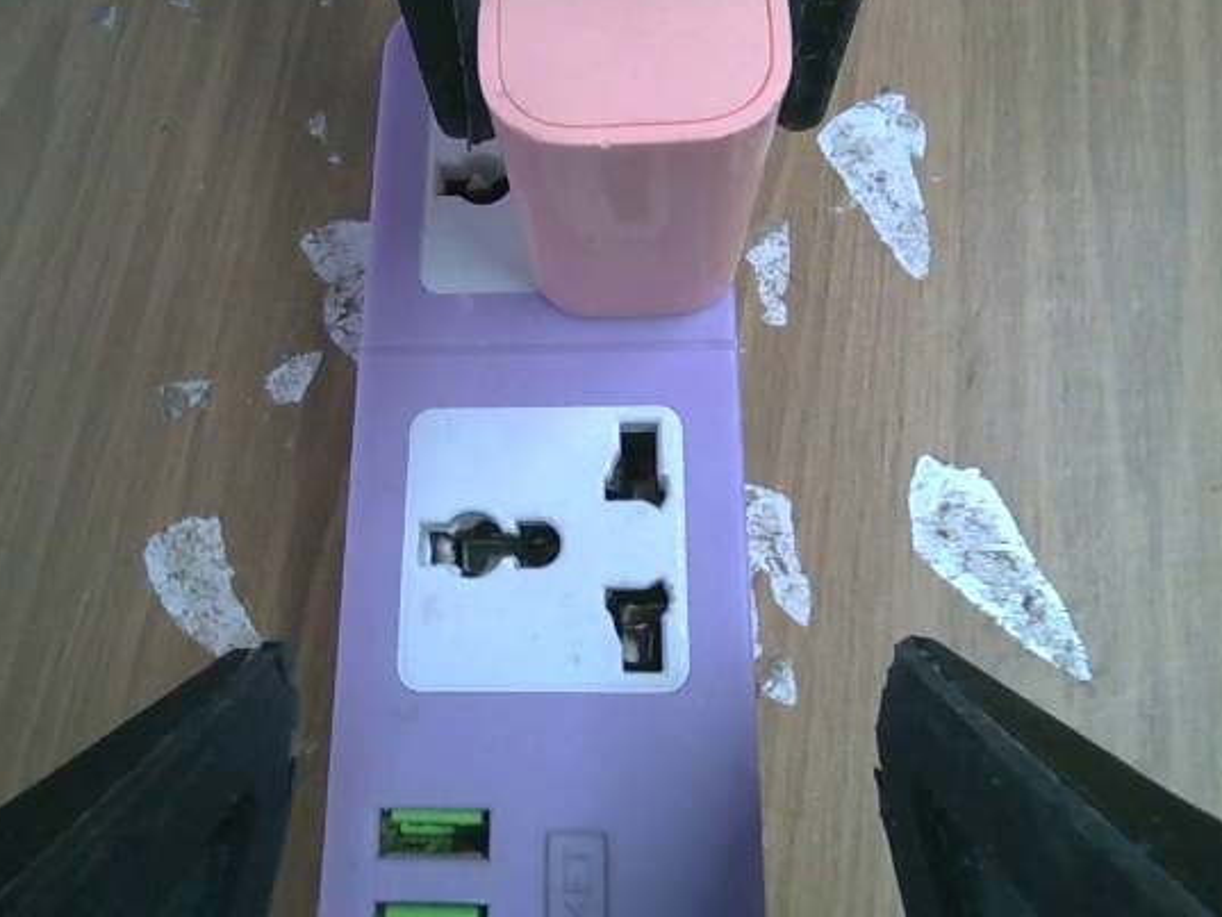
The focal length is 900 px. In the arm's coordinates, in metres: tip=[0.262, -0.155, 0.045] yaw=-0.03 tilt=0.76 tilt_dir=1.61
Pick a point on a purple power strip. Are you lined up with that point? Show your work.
Purple power strip: pixel (549, 406)
Where the gripper would land if it went straight down: (590, 698)
Offset right in the image: about -0.004 m
Offset up in the image: about 0.035 m
Image right, in the arm's axes = (cos(yaw), sin(yaw)) = (cos(-0.03), sin(-0.03)) = (1.000, -0.030)
Image up, in the arm's axes = (-sin(yaw), cos(yaw)) = (0.030, 1.000)
Move = offset right * image right + offset up * image up = -0.004 * (1.000, -0.030) + 0.035 * (0.030, 1.000) = (-0.003, 0.035) m
Target = tip + move = (0.262, -0.155) + (-0.003, 0.035) = (0.259, -0.120) m
Distance to move = sqrt((-0.003)^2 + 0.035^2) = 0.035 m
Lined up (within 0.02 m)? 0.035 >= 0.02, so no
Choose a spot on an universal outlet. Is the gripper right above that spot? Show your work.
Universal outlet: pixel (542, 549)
Where the gripper would land if it went straight down: (590, 698)
Offset right in the image: about -0.006 m
Offset up in the image: about 0.018 m
Image right, in the arm's axes = (cos(yaw), sin(yaw)) = (cos(-0.03), sin(-0.03)) = (1.000, -0.030)
Image up, in the arm's axes = (-sin(yaw), cos(yaw)) = (0.030, 1.000)
Move = offset right * image right + offset up * image up = -0.006 * (1.000, -0.030) + 0.018 * (0.030, 1.000) = (-0.005, 0.018) m
Target = tip + move = (0.262, -0.155) + (-0.005, 0.018) = (0.257, -0.137) m
Distance to move = sqrt((-0.005)^2 + 0.018^2) = 0.019 m
Lined up (within 0.02 m)? 0.019 < 0.02, so yes
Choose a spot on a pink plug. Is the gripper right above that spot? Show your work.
Pink plug: pixel (629, 76)
Where the gripper would land if it went straight down: (590, 698)
Offset right in the image: about 0.007 m
Offset up in the image: about 0.052 m
Image right, in the arm's axes = (cos(yaw), sin(yaw)) = (cos(-0.03), sin(-0.03)) = (1.000, -0.030)
Image up, in the arm's axes = (-sin(yaw), cos(yaw)) = (0.030, 1.000)
Move = offset right * image right + offset up * image up = 0.007 * (1.000, -0.030) + 0.052 * (0.030, 1.000) = (0.009, 0.052) m
Target = tip + move = (0.262, -0.155) + (0.009, 0.052) = (0.271, -0.103) m
Distance to move = sqrt(0.009^2 + 0.052^2) = 0.053 m
Lined up (within 0.02 m)? 0.053 >= 0.02, so no
